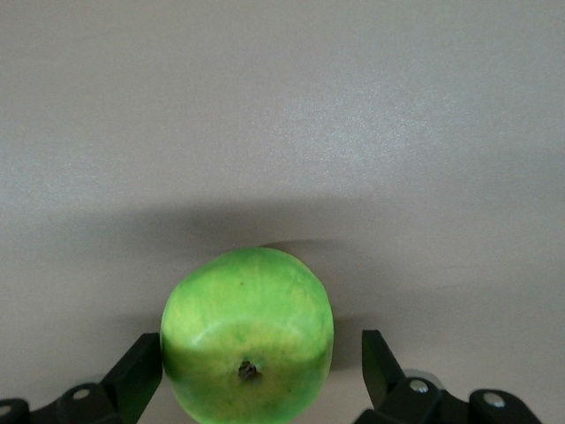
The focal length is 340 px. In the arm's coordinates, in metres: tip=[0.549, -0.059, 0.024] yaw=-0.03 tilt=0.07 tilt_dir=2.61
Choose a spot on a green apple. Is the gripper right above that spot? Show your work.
Green apple: at (247, 349)
Spot straight below the gripper: (262, 337)
Offset right in the picture ≈ -0.001 m
Offset up in the picture ≈ 0.011 m (measured parallel to the ground, though from here the point appears below the landing spot)
Picture right, in the arm's axes = (cos(yaw), sin(yaw)) = (cos(-0.03), sin(-0.03)) = (1.000, -0.030)
Picture up, in the arm's axes = (-sin(yaw), cos(yaw)) = (0.030, 1.000)
Move = offset right × picture right + offset up × picture up = -0.001 × (1.000, -0.030) + 0.011 × (0.030, 1.000) = (-0.001, 0.011) m
Goal = tip + move = (0.549, -0.059) + (-0.001, 0.011) = (0.548, -0.048) m
Distance to move = √((-0.001)² + 0.011²) = 0.011 m
Lined up (within 0.02 m)? 0.011 < 0.02, so yes
